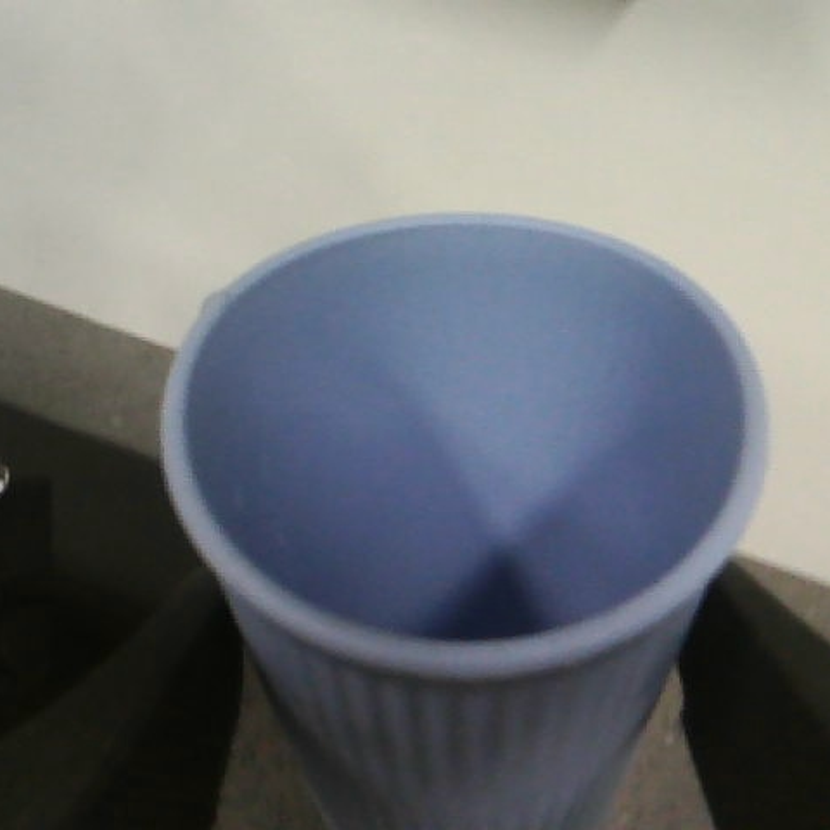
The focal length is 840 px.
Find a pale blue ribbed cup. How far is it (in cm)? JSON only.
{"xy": [460, 450], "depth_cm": 15.9}
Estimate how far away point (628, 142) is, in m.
0.408
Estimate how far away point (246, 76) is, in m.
0.434
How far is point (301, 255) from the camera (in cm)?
13.1
